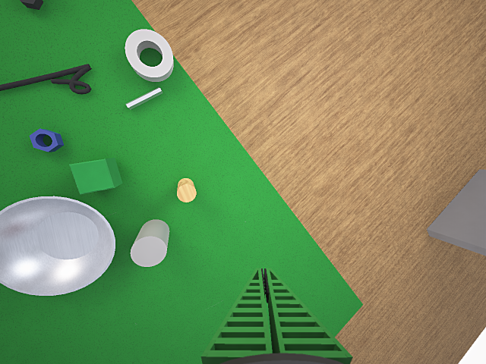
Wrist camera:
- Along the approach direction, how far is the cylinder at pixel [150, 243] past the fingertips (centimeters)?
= 11.9
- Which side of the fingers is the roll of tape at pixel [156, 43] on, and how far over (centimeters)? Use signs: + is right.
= -13.2
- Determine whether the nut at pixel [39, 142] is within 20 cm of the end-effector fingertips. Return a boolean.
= False
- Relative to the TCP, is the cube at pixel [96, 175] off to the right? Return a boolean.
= False
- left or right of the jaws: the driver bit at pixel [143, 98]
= left
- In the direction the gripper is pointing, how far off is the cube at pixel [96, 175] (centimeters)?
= 14.6
